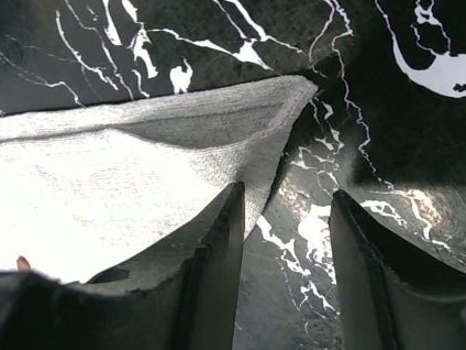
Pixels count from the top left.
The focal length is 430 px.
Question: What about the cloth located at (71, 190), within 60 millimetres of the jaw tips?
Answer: no

